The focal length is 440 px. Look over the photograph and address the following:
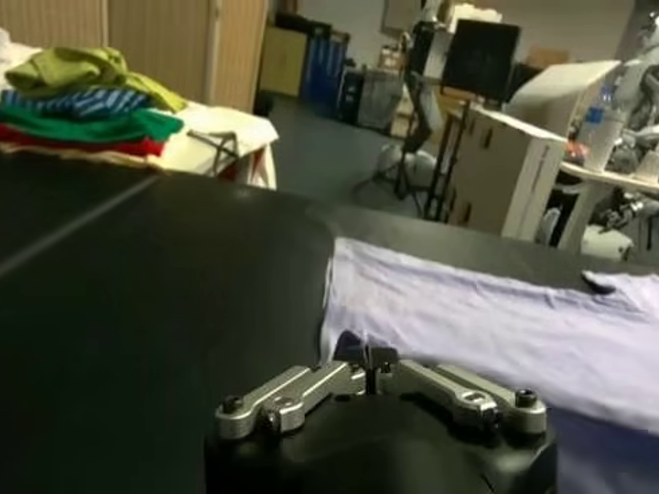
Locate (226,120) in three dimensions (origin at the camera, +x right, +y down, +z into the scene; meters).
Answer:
(-0.250, -0.307, 1.089)

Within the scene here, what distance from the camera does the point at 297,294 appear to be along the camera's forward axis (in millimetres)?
411

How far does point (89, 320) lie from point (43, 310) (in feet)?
0.114

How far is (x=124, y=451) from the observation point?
0.776ft

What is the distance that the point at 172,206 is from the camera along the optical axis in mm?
557

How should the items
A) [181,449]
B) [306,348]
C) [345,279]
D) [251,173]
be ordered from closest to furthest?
[181,449]
[306,348]
[345,279]
[251,173]

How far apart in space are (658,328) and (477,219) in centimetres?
124.0

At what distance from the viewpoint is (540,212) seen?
54.79 inches

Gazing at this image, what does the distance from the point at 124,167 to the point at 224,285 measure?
0.359 meters

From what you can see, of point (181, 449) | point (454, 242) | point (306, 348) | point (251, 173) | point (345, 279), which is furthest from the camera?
point (251, 173)

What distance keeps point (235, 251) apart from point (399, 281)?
0.175 meters

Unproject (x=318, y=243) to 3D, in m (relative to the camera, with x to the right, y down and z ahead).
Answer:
(-0.012, -0.004, 0.523)

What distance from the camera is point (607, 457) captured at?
285 mm

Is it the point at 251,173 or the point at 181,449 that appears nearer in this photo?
the point at 181,449

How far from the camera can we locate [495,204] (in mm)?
1502

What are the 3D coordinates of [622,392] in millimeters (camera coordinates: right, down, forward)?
(238, 118, 345)

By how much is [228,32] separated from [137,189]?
6.335 feet

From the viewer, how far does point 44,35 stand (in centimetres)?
194.4

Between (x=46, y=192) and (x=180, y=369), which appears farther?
(x=46, y=192)

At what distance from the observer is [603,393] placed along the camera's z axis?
1.110ft

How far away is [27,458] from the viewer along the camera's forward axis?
0.225 metres

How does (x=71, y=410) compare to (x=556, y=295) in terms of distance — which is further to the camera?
(x=556, y=295)

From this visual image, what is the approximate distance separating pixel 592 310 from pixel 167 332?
439 mm
